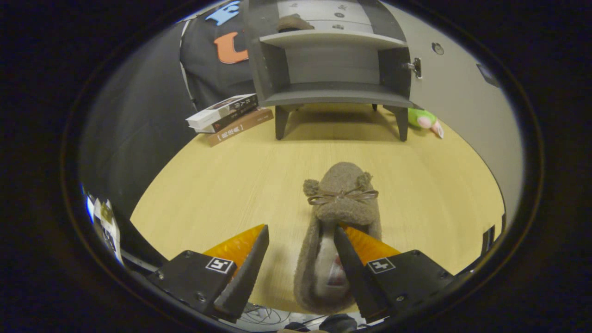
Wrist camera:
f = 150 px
The pale wood-grain table located at [222, 185] — depth? I'd estimate 28.3 cm.
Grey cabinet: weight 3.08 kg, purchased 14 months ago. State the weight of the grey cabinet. The grey cabinet weighs 3.08 kg.
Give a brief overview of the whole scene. A gripper with orange and black fingers reaches toward a brown fuzzy slipper with a bow on a pale wooden surface. Behind it stands a small grey cabinet with an open compartment, with a stack of books to its left and a green and pink object to its right. Colourful letters appear on a dark backdrop at the upper left.
Could you figure out which of the point at [218, 130] and the point at [372, 167] is farther away? The point at [218, 130] is further.
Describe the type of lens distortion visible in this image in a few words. Strong fisheye with dark edges
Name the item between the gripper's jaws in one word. Slipper
